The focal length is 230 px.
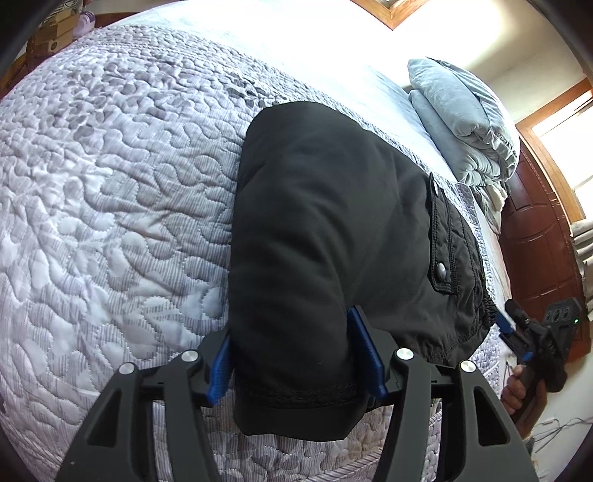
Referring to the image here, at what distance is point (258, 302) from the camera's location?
10.0 centimetres

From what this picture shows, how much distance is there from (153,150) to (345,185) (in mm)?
161

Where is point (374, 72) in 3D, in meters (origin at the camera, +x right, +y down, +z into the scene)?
(0.410, -0.936, 0.857)

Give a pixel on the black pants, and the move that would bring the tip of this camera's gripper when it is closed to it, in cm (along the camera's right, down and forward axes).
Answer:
[333, 237], offset (2.0, -4.2, -1.3)

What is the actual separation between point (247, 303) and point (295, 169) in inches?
3.23

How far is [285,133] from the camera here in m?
0.15

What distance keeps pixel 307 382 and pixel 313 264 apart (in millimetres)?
54

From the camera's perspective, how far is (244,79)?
0.885ft

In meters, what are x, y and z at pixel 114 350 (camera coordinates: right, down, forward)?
(-0.104, 0.057, 0.090)

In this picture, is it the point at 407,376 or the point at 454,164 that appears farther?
the point at 454,164

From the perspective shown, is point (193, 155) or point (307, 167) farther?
point (193, 155)

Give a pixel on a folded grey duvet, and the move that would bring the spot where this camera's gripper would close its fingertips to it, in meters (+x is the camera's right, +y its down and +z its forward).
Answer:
(463, 122), offset (0.726, -0.596, 0.535)

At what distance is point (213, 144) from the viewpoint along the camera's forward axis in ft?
0.63

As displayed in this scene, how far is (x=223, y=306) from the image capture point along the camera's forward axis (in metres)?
0.14

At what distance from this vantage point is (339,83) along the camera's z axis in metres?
0.52

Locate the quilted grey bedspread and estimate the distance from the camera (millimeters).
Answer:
(111,185), 124 millimeters

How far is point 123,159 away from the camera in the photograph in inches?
5.36

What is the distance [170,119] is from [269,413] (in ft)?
0.83

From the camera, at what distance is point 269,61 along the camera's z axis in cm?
37.0

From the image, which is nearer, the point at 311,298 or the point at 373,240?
the point at 311,298

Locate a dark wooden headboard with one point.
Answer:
(537, 241)
